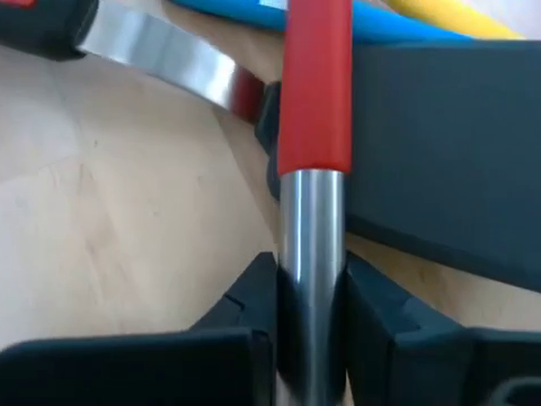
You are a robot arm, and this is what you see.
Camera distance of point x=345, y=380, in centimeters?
8.1 cm
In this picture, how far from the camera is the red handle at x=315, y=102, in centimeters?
8.9 cm
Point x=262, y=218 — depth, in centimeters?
11.4 cm
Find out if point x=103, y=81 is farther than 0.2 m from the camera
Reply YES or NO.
NO
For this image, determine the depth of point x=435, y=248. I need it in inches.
3.6 in
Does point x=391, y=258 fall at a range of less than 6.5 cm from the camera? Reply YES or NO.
NO
